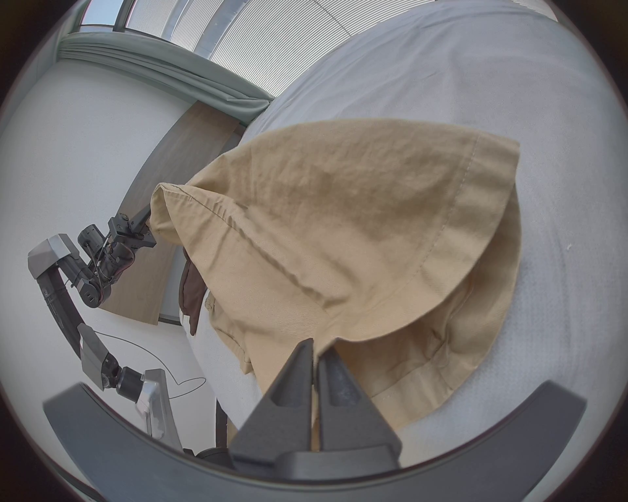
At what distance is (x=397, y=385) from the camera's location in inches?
2.81

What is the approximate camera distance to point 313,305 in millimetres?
113

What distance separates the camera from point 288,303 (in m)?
0.126

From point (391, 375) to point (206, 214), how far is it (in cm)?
23.4

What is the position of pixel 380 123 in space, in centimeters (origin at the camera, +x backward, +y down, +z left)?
(-7.0, -6.5, -3.4)

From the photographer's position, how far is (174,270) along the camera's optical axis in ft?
2.476

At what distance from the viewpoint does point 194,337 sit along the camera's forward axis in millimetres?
403

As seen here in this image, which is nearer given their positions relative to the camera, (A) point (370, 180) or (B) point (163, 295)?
(A) point (370, 180)

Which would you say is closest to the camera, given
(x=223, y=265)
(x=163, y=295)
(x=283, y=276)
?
(x=283, y=276)

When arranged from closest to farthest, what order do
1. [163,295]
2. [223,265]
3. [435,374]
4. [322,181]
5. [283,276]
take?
[435,374] < [322,181] < [283,276] < [223,265] < [163,295]

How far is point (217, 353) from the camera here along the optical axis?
0.825ft

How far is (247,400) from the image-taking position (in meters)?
0.158

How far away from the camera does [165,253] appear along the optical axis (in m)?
0.714

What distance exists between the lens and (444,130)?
52 millimetres

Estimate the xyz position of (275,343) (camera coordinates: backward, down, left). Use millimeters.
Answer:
(-123, 73, 30)

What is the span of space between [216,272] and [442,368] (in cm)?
20.3

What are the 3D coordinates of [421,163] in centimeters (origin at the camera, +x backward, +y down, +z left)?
(-6.0, -3.7, -4.6)

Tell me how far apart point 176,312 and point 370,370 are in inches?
41.07

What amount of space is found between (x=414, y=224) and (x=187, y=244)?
0.241 metres

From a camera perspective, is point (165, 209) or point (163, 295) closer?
point (165, 209)

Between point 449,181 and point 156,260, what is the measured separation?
3.508 ft

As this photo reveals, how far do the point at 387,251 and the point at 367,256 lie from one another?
11 mm

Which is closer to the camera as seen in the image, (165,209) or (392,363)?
(392,363)
